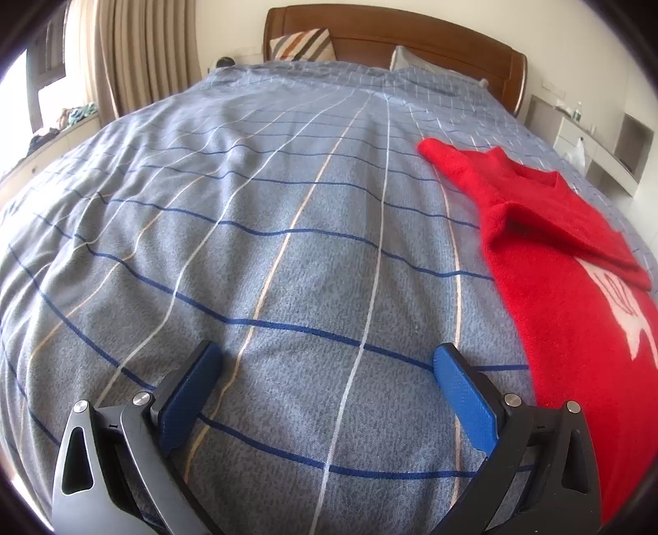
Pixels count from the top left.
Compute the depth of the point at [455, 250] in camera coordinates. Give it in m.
Roughly 0.130 meters.

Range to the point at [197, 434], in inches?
2.5 inches.

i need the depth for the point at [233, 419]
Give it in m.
0.068 meters or so.

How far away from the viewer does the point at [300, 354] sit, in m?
0.083 meters, roughly.

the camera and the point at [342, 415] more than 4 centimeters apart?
yes

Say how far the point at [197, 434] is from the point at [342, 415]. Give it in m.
That's roughly 0.049 meters.

